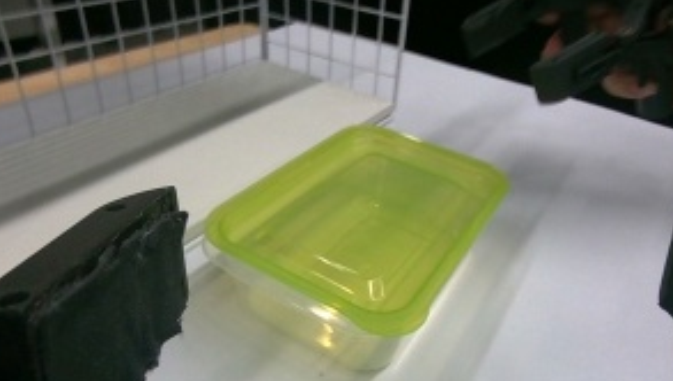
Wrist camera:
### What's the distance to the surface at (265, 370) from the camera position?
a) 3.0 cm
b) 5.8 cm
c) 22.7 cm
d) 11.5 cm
c

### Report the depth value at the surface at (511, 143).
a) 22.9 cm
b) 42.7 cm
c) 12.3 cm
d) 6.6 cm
b

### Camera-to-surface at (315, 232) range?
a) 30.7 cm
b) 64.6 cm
a

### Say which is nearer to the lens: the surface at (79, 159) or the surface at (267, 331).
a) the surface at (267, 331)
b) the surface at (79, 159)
a

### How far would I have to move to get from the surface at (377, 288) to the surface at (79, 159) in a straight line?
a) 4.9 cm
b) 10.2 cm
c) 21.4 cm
c

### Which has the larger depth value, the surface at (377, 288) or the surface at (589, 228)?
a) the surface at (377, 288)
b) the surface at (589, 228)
b

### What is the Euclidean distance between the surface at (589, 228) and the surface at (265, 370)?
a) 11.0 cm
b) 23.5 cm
b

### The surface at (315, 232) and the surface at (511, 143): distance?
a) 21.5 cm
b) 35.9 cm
a

